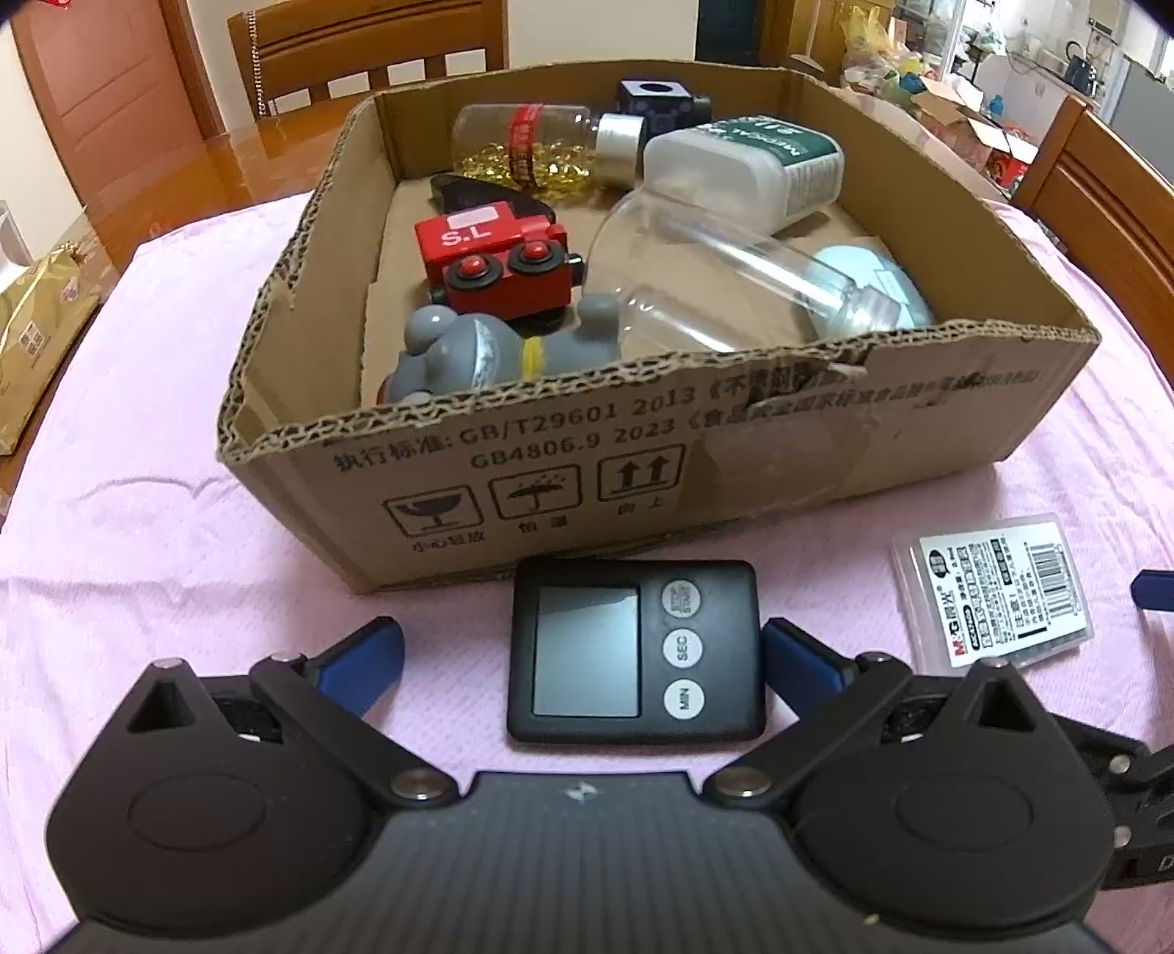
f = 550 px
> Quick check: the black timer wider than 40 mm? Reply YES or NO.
YES
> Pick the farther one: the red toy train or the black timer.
red toy train
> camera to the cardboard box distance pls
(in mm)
124
